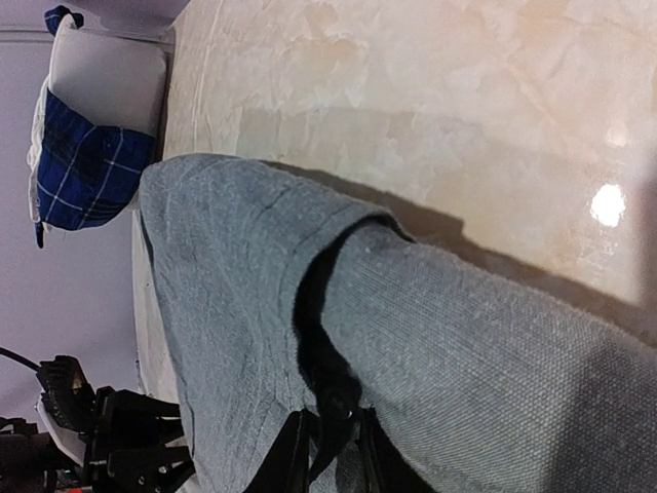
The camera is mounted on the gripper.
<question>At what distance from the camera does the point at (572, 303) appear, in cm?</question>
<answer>Its depth is about 6.3 cm.</answer>
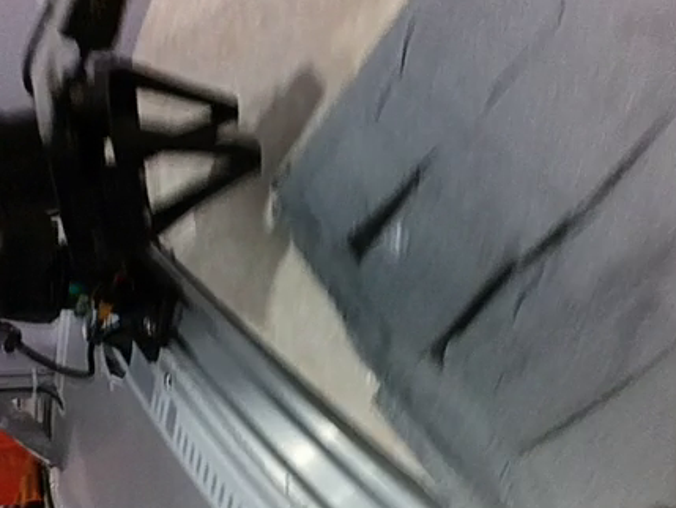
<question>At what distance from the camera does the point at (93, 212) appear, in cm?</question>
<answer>Its depth is about 23.1 cm.</answer>
